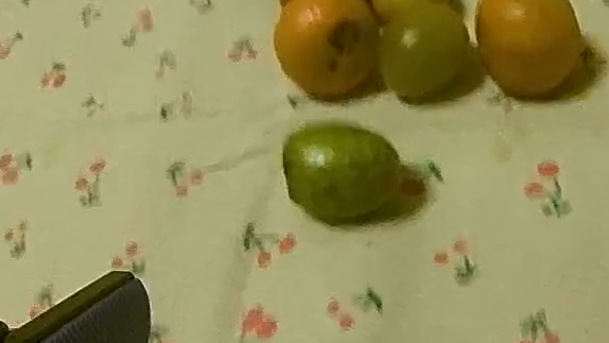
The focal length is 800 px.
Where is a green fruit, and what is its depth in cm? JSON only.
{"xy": [340, 169], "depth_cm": 21.6}
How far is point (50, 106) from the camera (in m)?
0.29
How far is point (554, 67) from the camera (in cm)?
23.6
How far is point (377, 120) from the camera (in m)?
0.25
